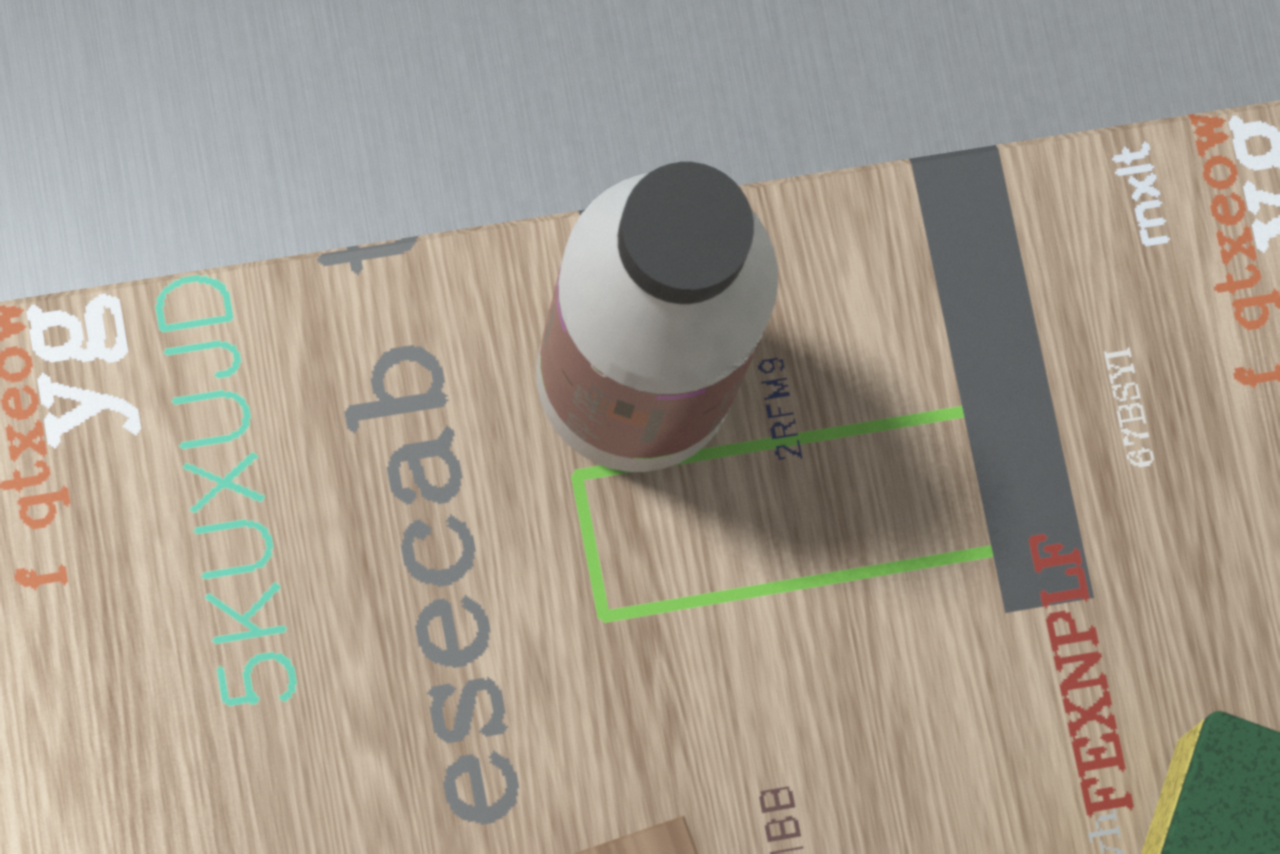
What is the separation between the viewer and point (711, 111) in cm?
208.6

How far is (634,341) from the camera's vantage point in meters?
1.026

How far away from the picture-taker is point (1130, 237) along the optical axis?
1154mm

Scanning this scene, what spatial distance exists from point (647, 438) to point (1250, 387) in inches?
6.54

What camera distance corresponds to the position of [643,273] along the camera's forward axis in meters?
0.998

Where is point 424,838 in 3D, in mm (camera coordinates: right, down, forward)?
(-53, 102, 1101)

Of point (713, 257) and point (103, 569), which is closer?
point (713, 257)

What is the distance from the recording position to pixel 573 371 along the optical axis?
1.068 m

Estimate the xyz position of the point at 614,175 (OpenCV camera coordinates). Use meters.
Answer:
(-0.012, -0.118, 2.075)

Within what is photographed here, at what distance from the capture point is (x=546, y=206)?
2068 millimetres

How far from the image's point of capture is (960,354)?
114.3 cm

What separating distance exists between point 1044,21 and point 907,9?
66 millimetres

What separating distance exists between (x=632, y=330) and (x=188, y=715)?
0.543 feet

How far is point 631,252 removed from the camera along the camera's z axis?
99.7 centimetres

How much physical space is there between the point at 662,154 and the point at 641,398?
1.032 m

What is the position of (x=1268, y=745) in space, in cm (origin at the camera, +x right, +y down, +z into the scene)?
(15.4, 7.8, 108.6)

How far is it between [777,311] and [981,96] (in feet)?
3.200

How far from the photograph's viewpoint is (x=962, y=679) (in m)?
1.123

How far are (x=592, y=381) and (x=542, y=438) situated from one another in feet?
0.230

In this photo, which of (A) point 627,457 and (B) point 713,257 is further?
(A) point 627,457

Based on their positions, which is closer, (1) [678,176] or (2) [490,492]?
(1) [678,176]
